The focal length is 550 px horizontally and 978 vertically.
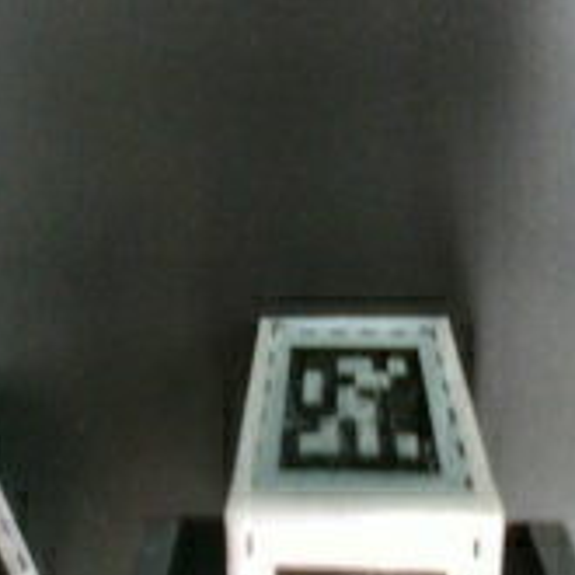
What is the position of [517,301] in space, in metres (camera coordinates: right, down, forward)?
(0.037, 0.001, 0.086)

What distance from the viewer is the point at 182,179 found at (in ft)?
0.281

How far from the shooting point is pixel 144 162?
0.086 m

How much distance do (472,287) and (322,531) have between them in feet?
0.128

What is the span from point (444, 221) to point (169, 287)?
0.044 meters

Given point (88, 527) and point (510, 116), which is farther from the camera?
point (88, 527)

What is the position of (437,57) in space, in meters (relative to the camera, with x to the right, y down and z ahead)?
(0.022, -0.019, 0.079)

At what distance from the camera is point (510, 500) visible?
9.4cm

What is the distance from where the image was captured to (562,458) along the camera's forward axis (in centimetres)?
9.1

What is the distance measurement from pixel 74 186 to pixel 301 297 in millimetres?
37

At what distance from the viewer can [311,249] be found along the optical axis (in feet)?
0.284

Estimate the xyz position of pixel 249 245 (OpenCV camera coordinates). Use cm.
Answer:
(-0.6, -0.4, 8.7)

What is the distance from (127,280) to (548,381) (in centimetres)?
6.9

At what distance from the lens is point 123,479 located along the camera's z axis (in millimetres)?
98

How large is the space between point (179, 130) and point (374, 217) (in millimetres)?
31

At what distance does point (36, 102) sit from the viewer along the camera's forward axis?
8.5 cm

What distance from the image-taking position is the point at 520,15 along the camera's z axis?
77 mm

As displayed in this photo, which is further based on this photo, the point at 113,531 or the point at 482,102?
the point at 113,531

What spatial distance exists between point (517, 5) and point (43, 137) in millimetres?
71

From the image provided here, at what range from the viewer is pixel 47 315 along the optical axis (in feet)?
0.303

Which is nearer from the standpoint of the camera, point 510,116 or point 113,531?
point 510,116
